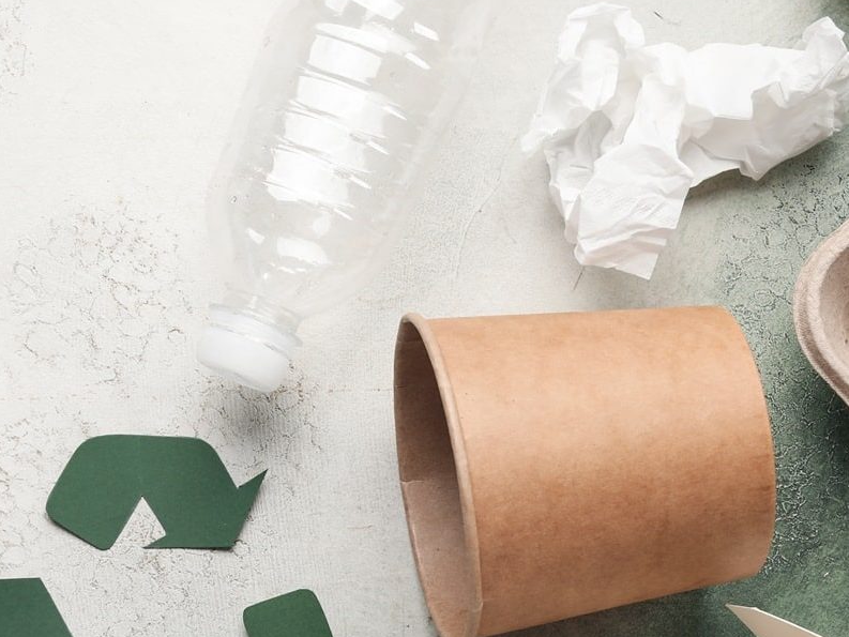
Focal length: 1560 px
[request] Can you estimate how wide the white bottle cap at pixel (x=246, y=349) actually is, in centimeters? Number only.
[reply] 3
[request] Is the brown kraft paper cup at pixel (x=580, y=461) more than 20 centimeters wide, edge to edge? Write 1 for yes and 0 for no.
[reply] 0
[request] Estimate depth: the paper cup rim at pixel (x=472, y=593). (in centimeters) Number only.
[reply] 46
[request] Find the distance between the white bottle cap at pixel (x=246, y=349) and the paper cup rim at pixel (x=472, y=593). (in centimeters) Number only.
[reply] 10
